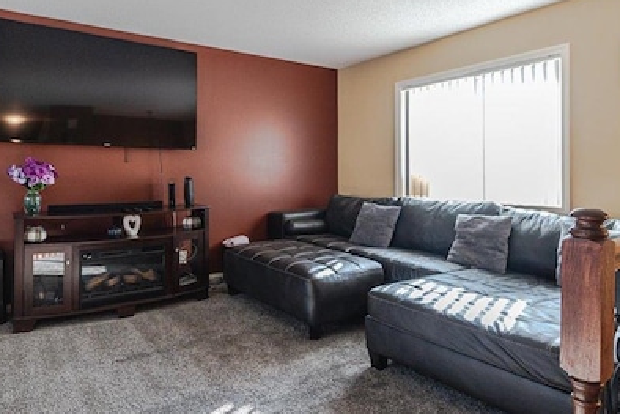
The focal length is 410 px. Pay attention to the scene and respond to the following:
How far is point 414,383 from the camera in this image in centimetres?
243

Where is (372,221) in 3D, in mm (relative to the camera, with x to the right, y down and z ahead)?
(571, 116, 4110)

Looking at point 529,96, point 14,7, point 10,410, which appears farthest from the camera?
point 529,96

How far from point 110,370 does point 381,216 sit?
2.67 meters

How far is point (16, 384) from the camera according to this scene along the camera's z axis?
214cm

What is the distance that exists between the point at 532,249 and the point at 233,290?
7.94 ft

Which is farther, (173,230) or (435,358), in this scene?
(173,230)

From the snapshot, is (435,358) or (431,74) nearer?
(435,358)

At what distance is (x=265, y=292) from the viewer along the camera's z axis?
131 inches

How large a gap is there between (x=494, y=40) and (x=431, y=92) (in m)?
0.79

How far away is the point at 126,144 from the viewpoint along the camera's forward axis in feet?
11.6

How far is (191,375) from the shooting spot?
2377 millimetres

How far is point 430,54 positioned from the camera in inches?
166

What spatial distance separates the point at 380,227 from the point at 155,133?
91.0 inches

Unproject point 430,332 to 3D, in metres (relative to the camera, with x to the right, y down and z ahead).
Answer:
(0.59, 0.63, 2.27)

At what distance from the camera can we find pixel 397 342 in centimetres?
244

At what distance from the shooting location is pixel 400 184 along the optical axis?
15.1ft

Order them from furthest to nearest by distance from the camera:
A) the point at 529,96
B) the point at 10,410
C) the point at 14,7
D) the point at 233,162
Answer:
the point at 233,162, the point at 529,96, the point at 14,7, the point at 10,410

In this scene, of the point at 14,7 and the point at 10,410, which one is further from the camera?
the point at 14,7

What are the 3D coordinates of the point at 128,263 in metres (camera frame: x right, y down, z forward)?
(-1.50, 0.46, 3.27)

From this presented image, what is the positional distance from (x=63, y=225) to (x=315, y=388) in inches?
97.5

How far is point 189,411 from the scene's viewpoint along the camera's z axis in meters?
2.03

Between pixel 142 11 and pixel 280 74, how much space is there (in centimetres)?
191
